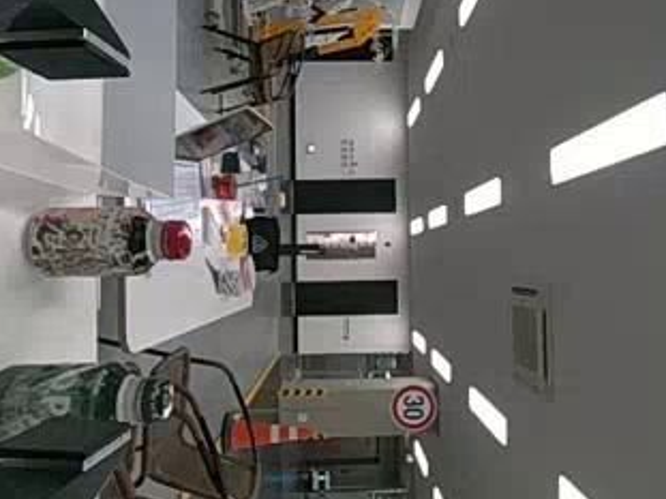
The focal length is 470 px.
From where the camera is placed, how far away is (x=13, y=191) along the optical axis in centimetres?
41.0

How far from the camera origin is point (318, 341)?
27.000ft

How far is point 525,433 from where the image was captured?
3696 millimetres

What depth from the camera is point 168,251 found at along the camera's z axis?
1.445ft

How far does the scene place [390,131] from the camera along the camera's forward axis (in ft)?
27.079

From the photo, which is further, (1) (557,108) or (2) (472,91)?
(2) (472,91)

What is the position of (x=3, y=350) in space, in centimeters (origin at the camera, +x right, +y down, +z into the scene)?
(-27.0, 8.3, 39.2)

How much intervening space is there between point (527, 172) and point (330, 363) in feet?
17.945

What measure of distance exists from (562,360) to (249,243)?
248.3cm

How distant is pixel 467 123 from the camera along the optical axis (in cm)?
529.6

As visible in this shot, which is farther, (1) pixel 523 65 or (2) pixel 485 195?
(2) pixel 485 195

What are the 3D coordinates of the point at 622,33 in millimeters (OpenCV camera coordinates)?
(1684, -1263, 2599)

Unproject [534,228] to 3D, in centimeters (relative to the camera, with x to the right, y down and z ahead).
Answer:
(160.7, -17.2, 362.9)

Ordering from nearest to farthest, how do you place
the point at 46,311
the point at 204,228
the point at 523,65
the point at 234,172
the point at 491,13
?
the point at 46,311 < the point at 204,228 < the point at 234,172 < the point at 523,65 < the point at 491,13

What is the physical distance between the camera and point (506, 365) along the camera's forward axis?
13.471 ft

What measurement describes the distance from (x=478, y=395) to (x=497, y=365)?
2.103 ft

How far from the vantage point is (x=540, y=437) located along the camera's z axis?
345.5 centimetres

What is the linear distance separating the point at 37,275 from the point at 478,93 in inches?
205.69

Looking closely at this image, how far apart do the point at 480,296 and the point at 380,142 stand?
167.51 inches

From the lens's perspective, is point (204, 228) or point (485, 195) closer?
point (204, 228)

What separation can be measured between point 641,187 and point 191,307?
2.399 meters

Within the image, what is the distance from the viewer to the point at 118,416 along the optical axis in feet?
1.207

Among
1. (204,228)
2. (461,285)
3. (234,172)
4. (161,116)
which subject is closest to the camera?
(161,116)
